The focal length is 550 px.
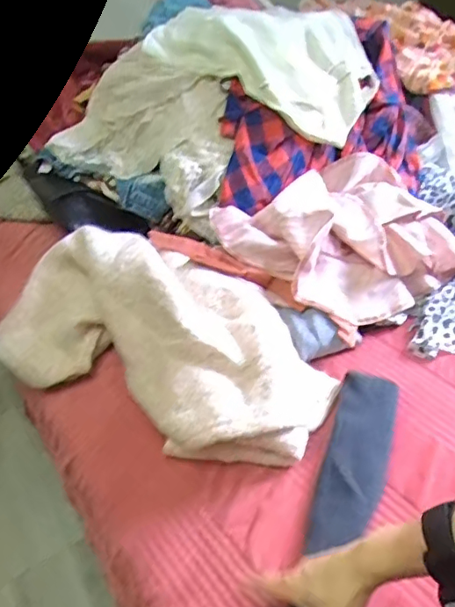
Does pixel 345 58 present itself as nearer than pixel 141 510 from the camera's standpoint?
No

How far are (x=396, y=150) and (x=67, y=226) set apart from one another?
0.635 metres

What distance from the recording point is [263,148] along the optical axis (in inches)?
38.87

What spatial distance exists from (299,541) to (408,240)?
0.503m

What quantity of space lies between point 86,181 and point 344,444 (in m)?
0.702

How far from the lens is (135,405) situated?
2.581 feet

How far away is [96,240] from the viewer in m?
0.901

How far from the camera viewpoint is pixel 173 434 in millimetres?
714

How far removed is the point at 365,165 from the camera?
100.4cm

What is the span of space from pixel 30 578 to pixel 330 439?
70.7 cm

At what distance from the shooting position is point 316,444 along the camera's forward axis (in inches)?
27.99

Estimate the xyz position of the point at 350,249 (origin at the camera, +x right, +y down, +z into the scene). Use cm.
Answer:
(19.9, -8.6, 89.2)

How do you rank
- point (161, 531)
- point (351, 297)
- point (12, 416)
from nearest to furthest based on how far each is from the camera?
point (161, 531), point (351, 297), point (12, 416)

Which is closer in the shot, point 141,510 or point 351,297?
point 141,510

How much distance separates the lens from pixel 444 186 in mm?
978

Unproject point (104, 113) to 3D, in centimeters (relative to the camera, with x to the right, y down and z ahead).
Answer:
(-24.9, -38.3, 111.7)

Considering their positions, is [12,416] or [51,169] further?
[12,416]

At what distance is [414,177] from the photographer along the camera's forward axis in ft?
3.347

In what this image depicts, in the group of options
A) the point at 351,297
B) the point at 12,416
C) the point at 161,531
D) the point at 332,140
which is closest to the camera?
the point at 161,531

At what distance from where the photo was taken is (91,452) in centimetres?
77.3

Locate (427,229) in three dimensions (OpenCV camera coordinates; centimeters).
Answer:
(32.4, -12.0, 89.9)

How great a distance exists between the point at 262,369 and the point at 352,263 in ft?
0.829

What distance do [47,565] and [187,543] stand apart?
553 mm
